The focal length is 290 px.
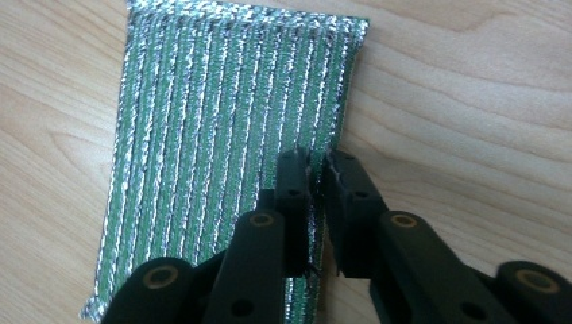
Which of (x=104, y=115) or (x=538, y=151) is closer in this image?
(x=538, y=151)

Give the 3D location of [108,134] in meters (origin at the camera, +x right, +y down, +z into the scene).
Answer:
(-0.082, -0.013, 0.135)

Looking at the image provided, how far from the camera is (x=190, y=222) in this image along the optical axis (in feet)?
0.354

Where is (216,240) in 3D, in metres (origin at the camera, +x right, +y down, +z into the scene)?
(-0.025, 0.029, 0.107)

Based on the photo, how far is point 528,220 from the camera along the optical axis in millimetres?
108

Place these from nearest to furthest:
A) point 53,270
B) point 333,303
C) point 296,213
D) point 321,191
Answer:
point 296,213 < point 321,191 < point 333,303 < point 53,270

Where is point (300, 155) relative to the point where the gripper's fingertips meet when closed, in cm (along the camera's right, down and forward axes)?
(-0.4, -0.8, -1.7)

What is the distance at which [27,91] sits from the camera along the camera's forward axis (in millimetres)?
142

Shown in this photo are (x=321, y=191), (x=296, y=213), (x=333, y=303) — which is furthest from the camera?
(x=333, y=303)

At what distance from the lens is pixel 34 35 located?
141mm

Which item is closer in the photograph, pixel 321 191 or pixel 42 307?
pixel 321 191

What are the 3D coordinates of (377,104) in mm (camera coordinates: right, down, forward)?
(36, -22, 115)

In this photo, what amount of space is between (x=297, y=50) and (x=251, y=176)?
0.045m

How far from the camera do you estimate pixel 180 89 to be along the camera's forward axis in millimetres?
103

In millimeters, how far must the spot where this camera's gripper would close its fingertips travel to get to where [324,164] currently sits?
16

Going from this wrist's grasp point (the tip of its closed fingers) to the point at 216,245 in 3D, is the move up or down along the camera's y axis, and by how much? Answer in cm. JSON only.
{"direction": "down", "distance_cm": 2.4}

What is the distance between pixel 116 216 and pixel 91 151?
0.044 meters

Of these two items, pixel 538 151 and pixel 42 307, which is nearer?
pixel 538 151

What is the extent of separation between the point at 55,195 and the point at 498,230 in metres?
0.194

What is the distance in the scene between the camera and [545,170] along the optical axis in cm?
10.6

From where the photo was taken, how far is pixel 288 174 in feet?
0.279

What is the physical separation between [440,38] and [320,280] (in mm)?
103

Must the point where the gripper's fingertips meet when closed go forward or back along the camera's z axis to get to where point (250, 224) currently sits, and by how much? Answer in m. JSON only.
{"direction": "back", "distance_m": 0.044}

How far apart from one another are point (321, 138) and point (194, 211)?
5.3cm

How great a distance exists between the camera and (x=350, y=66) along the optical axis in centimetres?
9.9

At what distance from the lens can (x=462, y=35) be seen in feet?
0.360
